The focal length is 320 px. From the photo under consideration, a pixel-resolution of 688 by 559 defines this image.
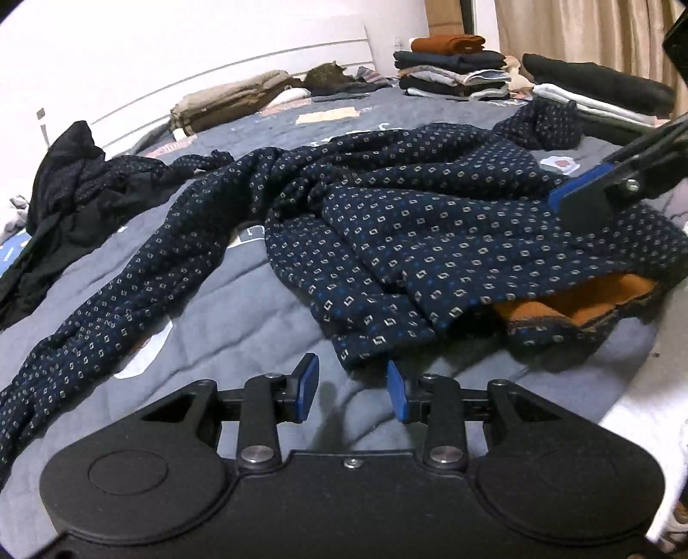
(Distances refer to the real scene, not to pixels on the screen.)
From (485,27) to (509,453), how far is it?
89.62 inches

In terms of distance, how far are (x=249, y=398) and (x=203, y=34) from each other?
1949 mm

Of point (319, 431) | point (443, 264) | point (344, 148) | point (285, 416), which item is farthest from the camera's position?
point (344, 148)

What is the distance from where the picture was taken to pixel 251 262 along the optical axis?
27.2 centimetres

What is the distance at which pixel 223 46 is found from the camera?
1.296 m

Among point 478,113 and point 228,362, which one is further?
point 478,113

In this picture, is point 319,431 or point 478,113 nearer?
point 319,431

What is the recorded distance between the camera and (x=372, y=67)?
171.1 cm

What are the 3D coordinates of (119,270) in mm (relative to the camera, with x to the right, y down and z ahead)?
(-285, -15, 316)

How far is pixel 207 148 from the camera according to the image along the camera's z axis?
83.3 cm

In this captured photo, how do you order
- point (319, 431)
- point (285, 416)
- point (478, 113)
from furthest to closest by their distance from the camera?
point (478, 113) > point (319, 431) > point (285, 416)

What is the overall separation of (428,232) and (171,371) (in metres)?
0.202

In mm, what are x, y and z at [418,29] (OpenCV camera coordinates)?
(454, -1792, 1716)

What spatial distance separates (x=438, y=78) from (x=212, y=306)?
0.999 meters

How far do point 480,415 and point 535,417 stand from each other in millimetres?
20

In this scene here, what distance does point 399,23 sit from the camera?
1649 mm

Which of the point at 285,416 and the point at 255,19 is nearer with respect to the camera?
the point at 285,416

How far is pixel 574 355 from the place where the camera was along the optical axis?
0.159 meters

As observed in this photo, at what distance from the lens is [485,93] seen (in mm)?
828

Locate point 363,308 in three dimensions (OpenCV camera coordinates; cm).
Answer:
(0.5, 1.4, 17.9)

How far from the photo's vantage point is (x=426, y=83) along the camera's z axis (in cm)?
93.0

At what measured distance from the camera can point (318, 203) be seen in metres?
0.292

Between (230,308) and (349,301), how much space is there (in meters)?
0.100
